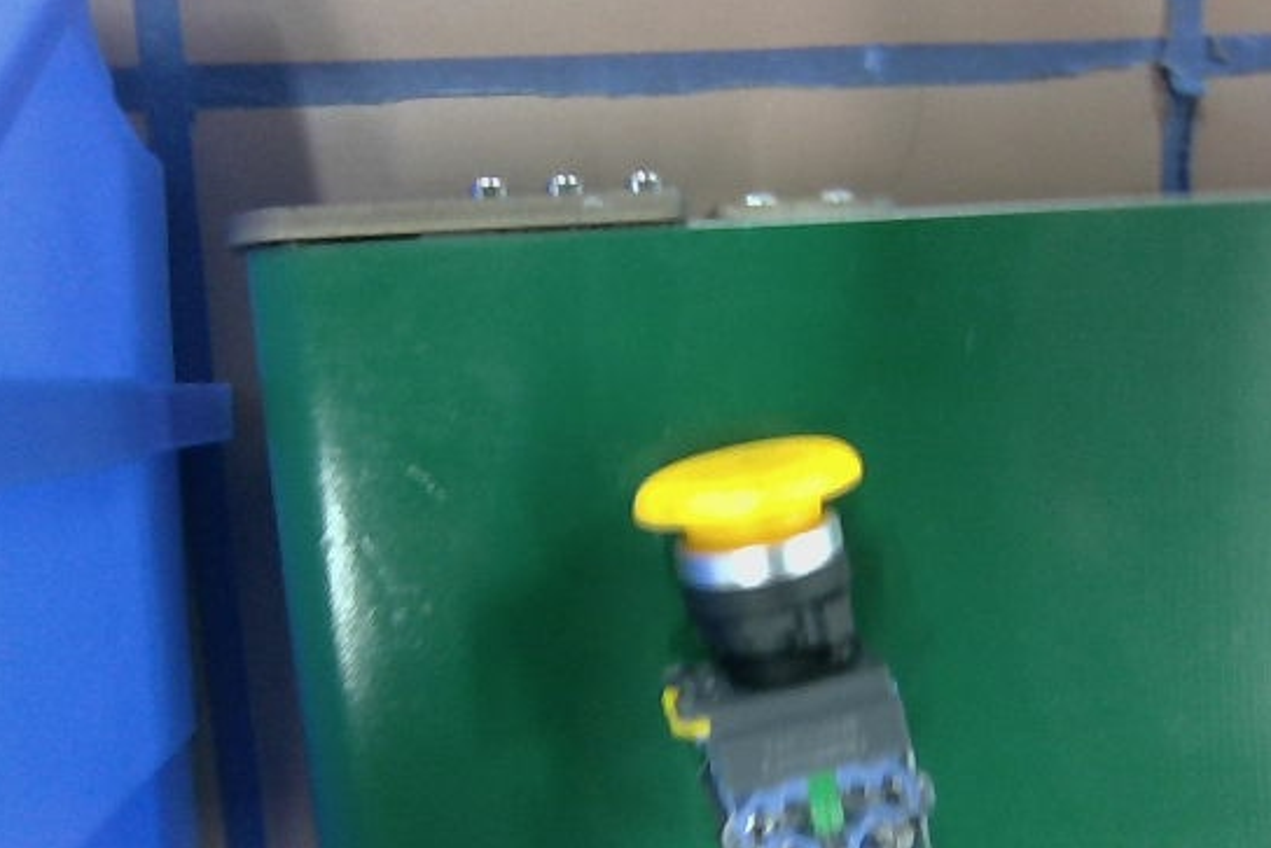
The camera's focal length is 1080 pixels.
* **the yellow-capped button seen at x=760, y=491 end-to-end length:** 4.3 cm
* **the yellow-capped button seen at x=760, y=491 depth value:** 19.0 cm
